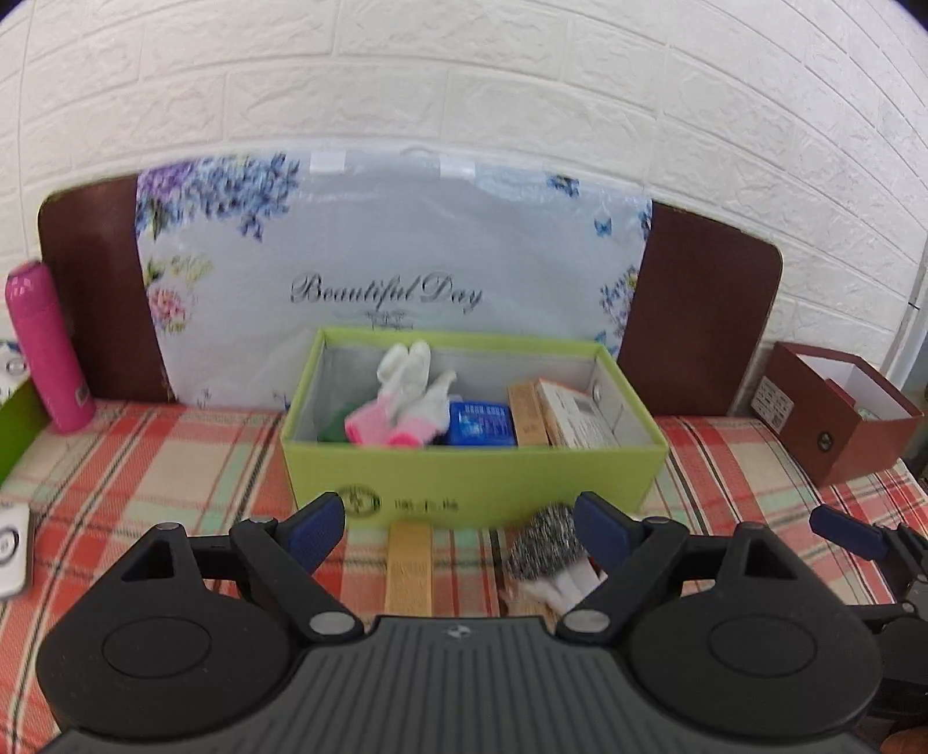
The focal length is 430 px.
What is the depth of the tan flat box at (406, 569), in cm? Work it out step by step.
True size ≈ 3.1 cm
Opposite edges: (385, 569), (432, 569)
Apparent size = 432 − 385 = 47 px
Depth = focal length × true size ÷ apparent size = 430 × 3.1 ÷ 47 = 28.4 cm
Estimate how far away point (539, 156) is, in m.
0.34
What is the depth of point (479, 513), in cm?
31.0
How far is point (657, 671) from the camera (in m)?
0.05
